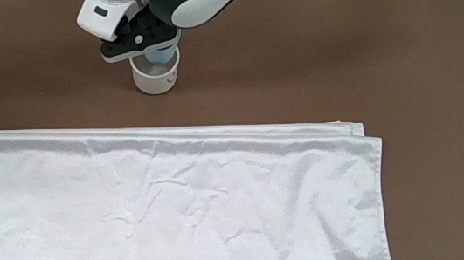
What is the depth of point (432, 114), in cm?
112.8
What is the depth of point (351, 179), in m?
1.076
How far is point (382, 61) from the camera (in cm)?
117.0
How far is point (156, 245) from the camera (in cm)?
104.4
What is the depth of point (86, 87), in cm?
116.2
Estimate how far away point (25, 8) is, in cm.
123.0
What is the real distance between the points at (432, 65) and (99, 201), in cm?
71.9
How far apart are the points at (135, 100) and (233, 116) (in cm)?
19.7
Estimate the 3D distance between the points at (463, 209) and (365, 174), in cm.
18.6
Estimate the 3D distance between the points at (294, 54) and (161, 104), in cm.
29.5
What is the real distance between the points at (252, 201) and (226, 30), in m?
0.373
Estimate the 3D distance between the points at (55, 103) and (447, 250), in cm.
78.3
